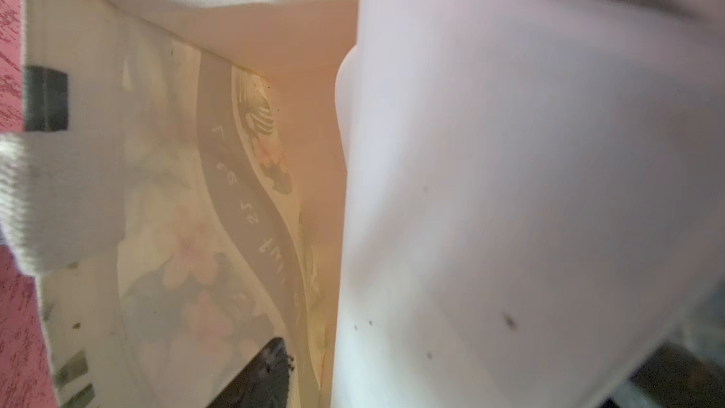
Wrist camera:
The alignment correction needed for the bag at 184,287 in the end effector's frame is 11.2 centimeters to the left and 3.2 centimeters down.
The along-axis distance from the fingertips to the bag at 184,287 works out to 5.8 centimeters.
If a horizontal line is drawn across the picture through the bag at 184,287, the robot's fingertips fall below it.
